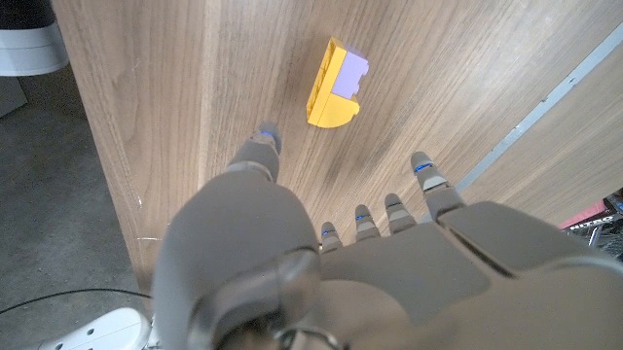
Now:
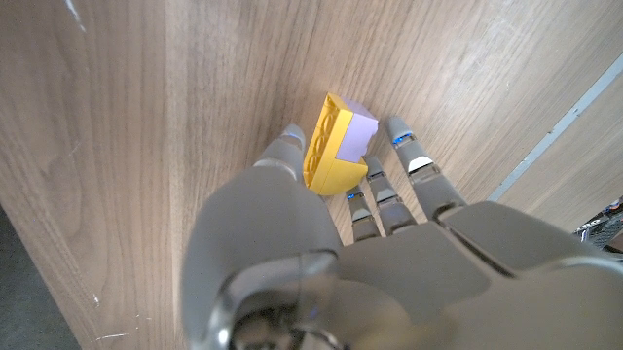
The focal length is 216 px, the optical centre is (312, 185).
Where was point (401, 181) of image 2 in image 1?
[394, 132]
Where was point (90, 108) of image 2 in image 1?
[149, 31]
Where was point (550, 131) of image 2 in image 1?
[544, 100]
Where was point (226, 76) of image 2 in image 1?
[250, 14]
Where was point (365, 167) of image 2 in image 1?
[357, 105]
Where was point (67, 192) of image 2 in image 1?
[128, 101]
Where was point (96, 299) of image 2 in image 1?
[140, 202]
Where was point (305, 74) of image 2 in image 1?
[312, 17]
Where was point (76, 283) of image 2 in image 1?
[127, 183]
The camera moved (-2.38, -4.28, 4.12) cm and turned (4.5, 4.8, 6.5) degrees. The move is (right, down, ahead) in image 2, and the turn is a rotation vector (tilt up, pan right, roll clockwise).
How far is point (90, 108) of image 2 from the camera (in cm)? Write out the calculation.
Same point in image 1: (149, 31)
Lens distortion: small, but non-square pixels can throw off triangulation
Depth ≈ 13.4 cm
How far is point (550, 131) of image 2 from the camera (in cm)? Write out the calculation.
Same point in image 1: (544, 100)
Lens distortion: small
Without the rotation = (544, 100) rotated by (-4.5, -4.8, -6.5) degrees = (494, 103)
Parallax in x = 494 - 550 = -56 px
Pixels from centre = 494 - 312 = 182 px
Depth = (focal length · move right - pixels from centre · move ahead) / parallax = (216 · (-2.38) - 182 · 4.12) / (-56) = (-514.08 - 749.84) / (-56) = -1263.92 / (-56) = 22.6 cm
